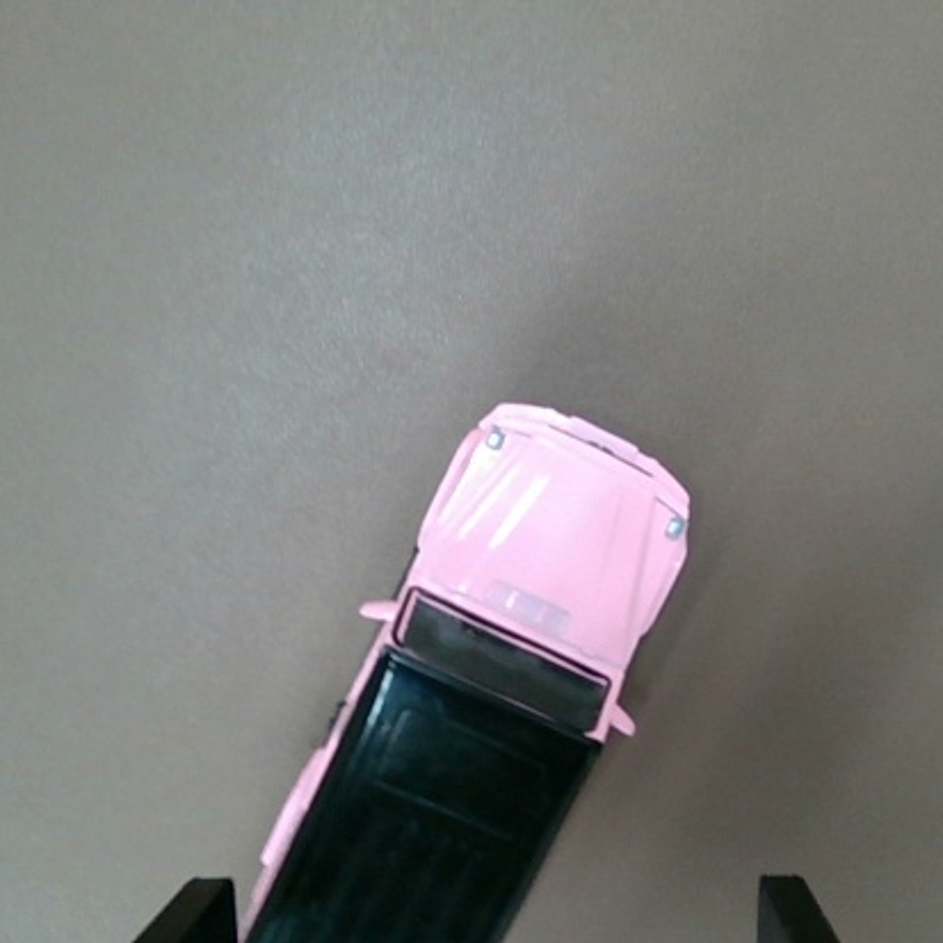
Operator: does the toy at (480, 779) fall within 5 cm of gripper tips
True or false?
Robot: true
